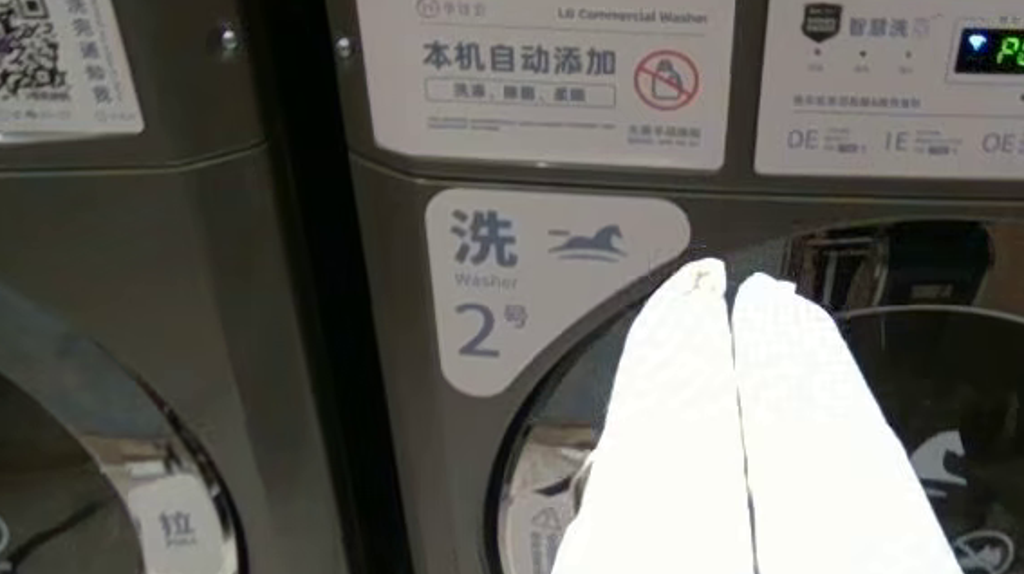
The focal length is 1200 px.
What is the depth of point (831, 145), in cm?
63.0
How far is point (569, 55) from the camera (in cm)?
60.4
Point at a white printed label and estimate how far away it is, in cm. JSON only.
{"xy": [535, 67], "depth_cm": 61.0}
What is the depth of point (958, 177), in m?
0.644
